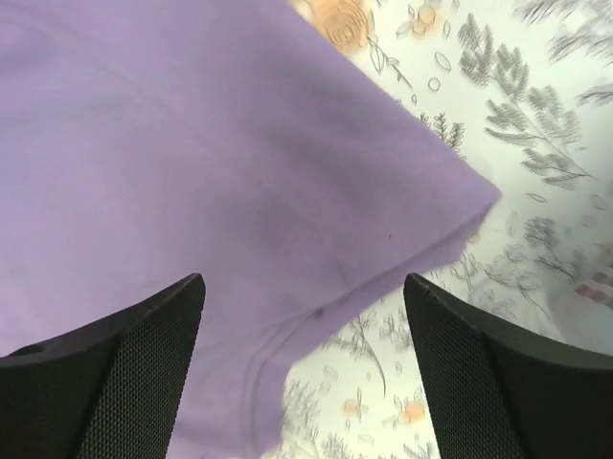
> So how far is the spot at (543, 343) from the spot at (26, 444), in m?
Approximately 0.100m
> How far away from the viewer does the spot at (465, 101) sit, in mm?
Approximately 194mm
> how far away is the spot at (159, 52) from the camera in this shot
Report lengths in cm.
Approximately 18.9cm
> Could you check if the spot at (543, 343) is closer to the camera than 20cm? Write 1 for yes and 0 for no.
1
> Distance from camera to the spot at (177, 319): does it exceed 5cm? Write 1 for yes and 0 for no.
1
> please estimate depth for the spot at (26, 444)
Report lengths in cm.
Approximately 6.1cm
